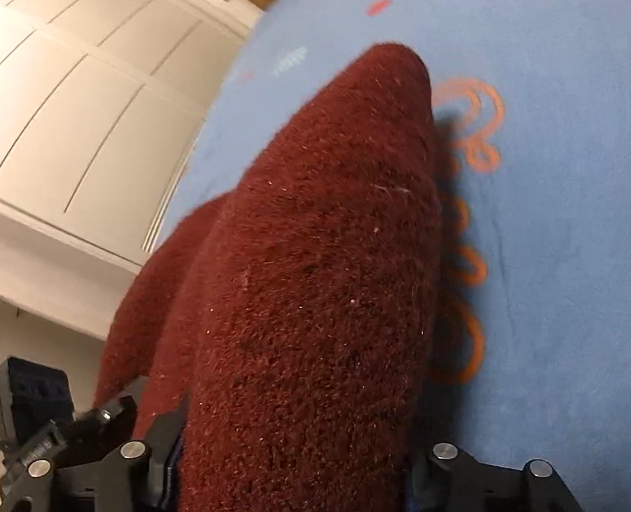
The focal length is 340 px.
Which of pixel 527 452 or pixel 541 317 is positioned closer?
pixel 527 452

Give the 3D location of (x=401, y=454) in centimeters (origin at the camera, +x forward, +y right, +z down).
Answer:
(7.0, 2.2, 4.8)

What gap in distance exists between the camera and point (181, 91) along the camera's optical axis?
1.264 m

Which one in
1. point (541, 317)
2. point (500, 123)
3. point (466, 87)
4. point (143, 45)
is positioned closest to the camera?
point (541, 317)

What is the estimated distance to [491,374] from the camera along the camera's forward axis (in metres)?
0.112

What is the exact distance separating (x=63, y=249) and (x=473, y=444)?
121.3 centimetres

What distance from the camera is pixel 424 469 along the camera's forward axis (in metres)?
0.068

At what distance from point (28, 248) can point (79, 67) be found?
2.501 feet

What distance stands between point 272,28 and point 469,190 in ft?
3.115

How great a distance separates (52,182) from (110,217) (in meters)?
0.245

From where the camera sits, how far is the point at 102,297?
1.301 meters

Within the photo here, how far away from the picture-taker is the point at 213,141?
0.632 metres

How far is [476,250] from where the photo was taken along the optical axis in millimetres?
141

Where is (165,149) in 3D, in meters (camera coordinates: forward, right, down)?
(1.169, -0.565, -0.423)

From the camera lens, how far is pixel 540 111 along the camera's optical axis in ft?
0.463

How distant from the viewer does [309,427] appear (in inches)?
2.53

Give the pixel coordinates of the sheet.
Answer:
(599, 194)

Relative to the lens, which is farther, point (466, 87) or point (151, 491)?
point (466, 87)
